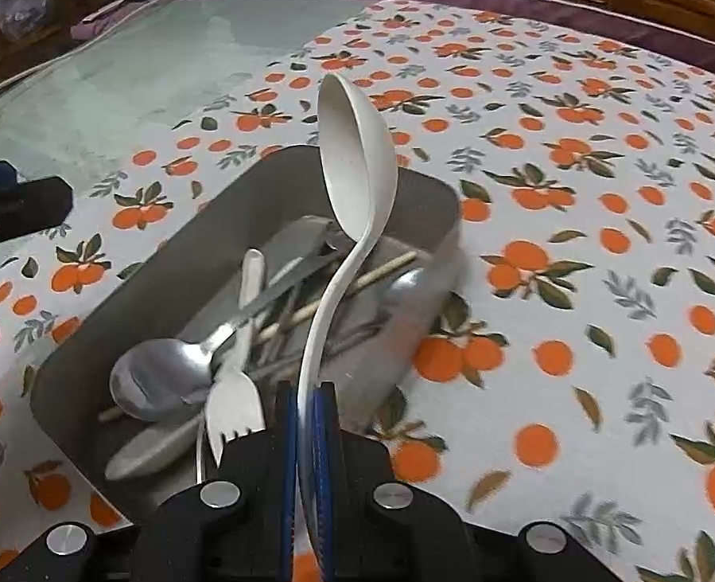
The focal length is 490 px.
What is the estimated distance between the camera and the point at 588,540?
17.0 cm

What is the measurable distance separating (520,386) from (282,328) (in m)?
0.122

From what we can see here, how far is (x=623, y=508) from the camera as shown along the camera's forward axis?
0.578ft

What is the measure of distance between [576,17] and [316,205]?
0.926 metres

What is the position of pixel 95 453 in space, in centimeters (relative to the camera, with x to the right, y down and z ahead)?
(-12.6, 8.1, 20.6)

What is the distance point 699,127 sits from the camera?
0.365 metres

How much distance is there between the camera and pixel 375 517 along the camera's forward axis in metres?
0.077

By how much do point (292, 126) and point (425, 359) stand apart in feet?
0.826

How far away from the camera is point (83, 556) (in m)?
0.059

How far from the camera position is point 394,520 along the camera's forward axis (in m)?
0.075

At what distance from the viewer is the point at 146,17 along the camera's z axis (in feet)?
2.520

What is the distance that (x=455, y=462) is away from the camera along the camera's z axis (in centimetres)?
20.1

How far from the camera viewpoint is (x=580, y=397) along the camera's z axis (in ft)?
0.704

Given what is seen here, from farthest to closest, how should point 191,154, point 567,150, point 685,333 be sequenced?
point 191,154 > point 567,150 > point 685,333

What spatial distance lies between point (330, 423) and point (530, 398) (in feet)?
0.483

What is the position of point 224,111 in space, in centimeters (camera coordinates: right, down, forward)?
(-12.2, -16.9, 42.7)

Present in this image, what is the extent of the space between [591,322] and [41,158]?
534mm

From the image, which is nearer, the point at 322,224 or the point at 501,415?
the point at 501,415

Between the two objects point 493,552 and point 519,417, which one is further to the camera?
point 519,417

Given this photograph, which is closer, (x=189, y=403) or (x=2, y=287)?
(x=189, y=403)

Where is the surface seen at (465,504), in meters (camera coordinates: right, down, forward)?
(0.047, 0.089, 0.188)

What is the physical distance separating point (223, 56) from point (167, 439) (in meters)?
0.515

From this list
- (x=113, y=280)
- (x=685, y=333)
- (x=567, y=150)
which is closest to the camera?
(x=685, y=333)
